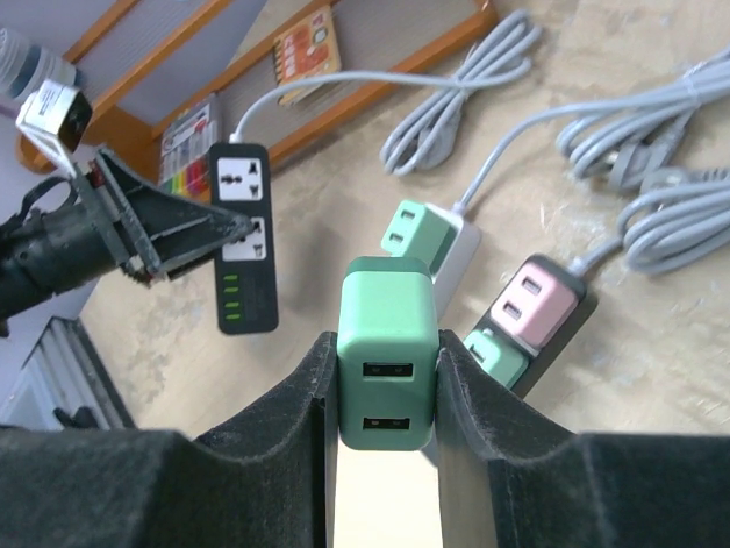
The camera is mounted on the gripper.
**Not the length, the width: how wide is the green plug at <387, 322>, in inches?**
About 1.0 in.

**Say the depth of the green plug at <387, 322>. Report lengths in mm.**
That's 127 mm.

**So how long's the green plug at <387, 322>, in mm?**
It comes to about 55 mm.

